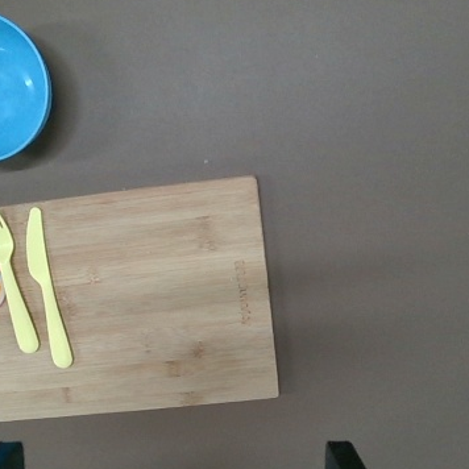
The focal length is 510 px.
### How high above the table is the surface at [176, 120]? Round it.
0 centimetres

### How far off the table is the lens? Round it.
53 centimetres

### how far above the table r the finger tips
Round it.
38 centimetres

